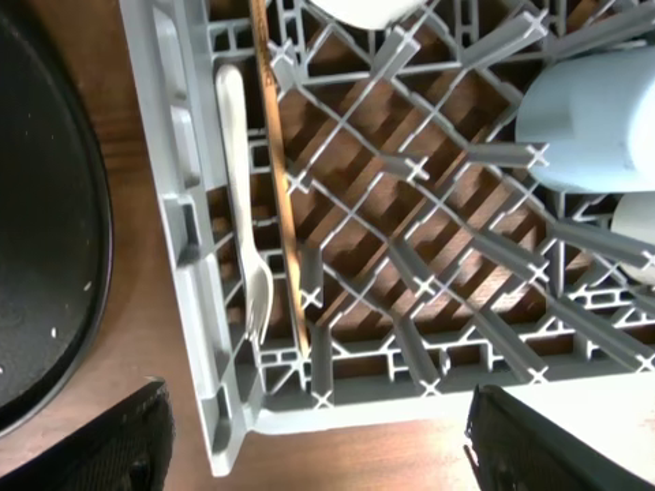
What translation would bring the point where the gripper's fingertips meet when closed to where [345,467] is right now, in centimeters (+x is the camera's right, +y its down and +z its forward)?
(1.5, 13.5, 24.2)

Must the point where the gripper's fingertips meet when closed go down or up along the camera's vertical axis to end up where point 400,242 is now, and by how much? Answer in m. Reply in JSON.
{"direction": "up", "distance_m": 0.037}

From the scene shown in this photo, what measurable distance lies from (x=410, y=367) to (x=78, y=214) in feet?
0.751

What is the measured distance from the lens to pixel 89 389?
318 mm

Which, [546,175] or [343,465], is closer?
[546,175]

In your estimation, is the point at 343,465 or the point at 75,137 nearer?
the point at 75,137

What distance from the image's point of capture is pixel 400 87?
258 millimetres

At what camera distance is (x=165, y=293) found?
0.303m

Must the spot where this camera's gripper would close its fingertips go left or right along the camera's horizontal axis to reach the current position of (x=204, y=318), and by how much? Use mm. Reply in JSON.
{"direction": "left", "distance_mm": 56}

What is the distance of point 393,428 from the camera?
1.085 feet

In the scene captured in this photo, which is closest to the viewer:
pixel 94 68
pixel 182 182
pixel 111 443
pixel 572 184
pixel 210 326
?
pixel 111 443

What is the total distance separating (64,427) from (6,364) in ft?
0.206

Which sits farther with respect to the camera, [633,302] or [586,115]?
[633,302]

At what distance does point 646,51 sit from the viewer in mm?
186

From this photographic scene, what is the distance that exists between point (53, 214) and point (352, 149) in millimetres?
199

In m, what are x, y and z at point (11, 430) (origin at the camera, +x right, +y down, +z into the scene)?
(-0.225, 0.132, 0.310)

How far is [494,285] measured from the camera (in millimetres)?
304

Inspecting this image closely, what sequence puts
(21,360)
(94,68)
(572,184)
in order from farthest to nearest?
(21,360) → (94,68) → (572,184)

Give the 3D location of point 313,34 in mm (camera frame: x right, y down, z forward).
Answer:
(-8, -123, 258)

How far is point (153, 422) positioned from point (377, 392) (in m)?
0.230

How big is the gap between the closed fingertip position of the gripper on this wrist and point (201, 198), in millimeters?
149

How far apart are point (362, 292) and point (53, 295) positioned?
209 millimetres

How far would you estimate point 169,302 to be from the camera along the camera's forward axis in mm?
305

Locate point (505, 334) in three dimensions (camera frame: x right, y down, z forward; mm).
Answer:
(101, 51, 252)

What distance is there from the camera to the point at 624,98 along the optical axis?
0.183m

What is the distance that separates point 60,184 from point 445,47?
255mm

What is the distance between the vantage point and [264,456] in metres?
0.334
